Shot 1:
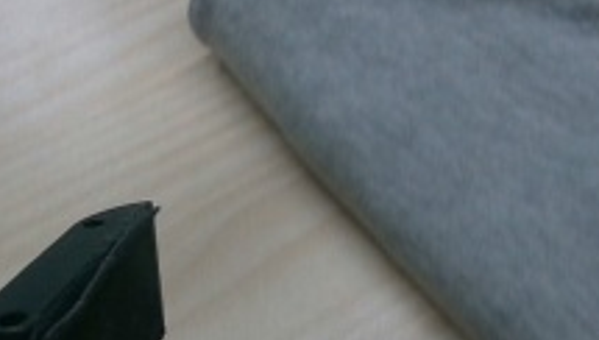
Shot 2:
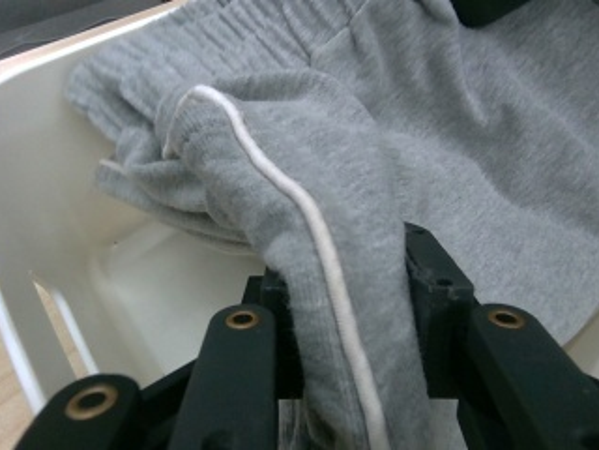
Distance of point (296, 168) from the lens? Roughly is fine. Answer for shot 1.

Somewhere near 18 cm.

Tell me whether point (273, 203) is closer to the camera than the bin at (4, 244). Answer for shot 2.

Yes.

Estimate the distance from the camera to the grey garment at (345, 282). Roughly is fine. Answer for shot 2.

It's about 8 cm away.

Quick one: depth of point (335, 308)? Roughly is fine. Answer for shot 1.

That's 15 cm.

